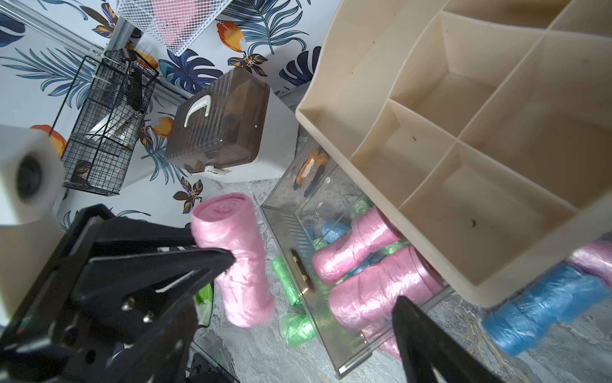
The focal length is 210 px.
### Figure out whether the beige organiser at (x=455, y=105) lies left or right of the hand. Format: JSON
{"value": "right"}

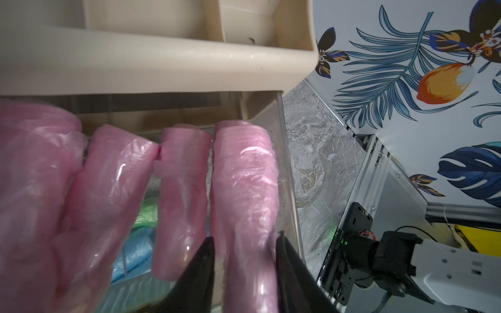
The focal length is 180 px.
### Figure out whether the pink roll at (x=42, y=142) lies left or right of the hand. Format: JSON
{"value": "left"}

